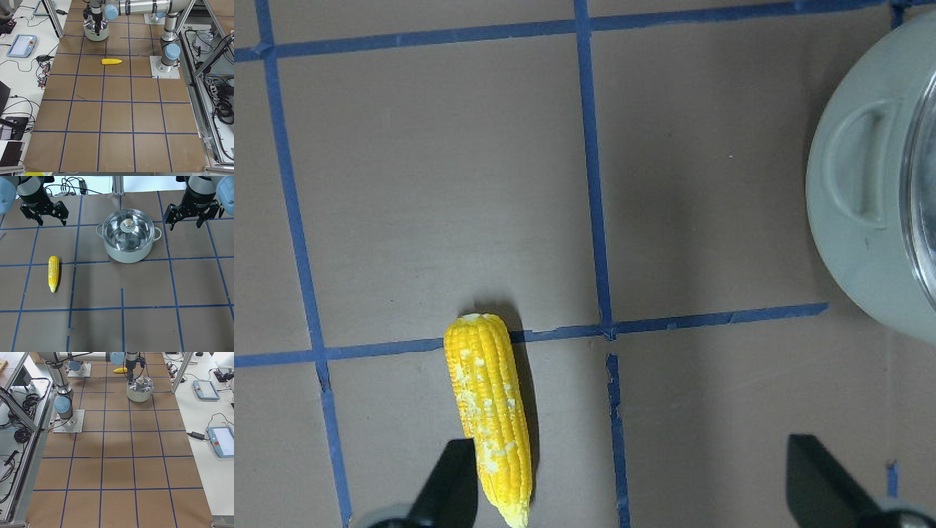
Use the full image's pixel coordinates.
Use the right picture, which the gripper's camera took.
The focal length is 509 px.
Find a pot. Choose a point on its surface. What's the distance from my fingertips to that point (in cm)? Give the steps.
Where the fingertips would meet: pixel (627, 449), depth ≈ 16.0 cm
Pot: pixel (870, 220), depth ≈ 28.7 cm
Ahead = object depth - fingertip depth = 28.7 - 16.0 = 12.7 cm
Right of the fingertips ≈ 14.7 cm
Down from the fingertips ≈ -8.3 cm
Distance = √(ahead² + right² + down²) = √(12.7² + 14.7² + (-8.3)²) = 21.1 cm
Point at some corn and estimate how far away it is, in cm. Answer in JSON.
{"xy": [488, 413], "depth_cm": 37.9}
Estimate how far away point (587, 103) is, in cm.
39.3
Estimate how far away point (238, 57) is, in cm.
38.2
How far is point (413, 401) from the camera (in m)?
0.425
